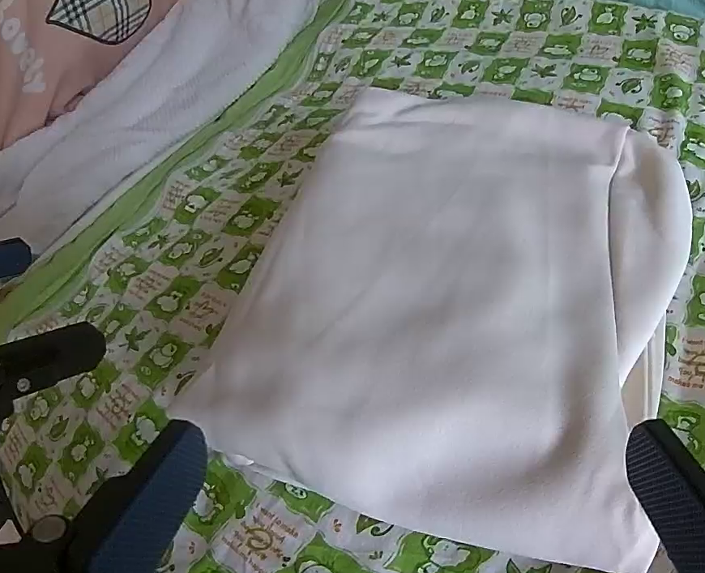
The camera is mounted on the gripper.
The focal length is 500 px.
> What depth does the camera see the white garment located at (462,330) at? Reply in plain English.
Maybe 223 millimeters.
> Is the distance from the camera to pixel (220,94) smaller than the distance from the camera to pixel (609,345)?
Nope.
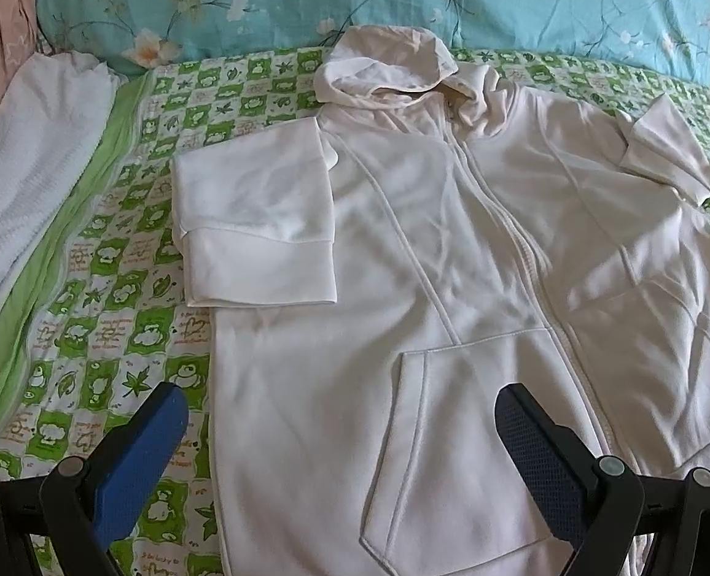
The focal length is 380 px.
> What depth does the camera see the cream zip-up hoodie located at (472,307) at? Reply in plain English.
Maybe 287 millimeters.
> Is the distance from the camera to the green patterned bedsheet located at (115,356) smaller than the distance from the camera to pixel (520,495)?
Nope.
